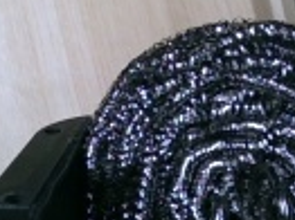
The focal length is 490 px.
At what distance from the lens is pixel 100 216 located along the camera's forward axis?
0.072 m

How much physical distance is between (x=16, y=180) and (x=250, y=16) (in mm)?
132

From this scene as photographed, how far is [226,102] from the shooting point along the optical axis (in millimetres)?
68

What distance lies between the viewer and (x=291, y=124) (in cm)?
6.6

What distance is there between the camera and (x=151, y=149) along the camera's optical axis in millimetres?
69

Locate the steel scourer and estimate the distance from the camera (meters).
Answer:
[244, 182], 0.065 meters

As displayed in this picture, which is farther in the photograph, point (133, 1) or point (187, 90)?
point (133, 1)

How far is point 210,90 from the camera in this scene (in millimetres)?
69

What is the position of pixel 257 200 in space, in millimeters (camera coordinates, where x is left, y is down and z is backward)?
(-15, 12, -65)

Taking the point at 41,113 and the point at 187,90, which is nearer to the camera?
the point at 187,90

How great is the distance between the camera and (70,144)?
80mm

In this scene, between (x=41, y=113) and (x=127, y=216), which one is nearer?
(x=127, y=216)

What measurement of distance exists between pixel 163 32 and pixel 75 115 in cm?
4.5

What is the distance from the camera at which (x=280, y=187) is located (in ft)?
0.213

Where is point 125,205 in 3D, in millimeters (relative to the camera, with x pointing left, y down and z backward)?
(3, 14, -70)

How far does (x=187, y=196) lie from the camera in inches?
2.62

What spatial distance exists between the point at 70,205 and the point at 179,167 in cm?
1.8
